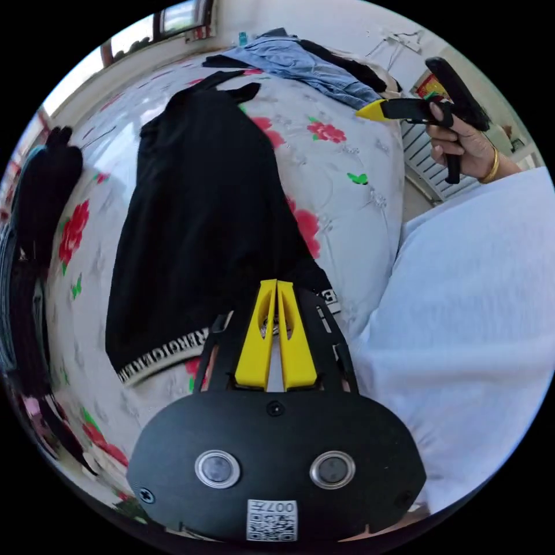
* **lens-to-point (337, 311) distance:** 20.9 cm
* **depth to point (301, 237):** 22.1 cm
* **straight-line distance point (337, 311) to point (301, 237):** 11.3 cm
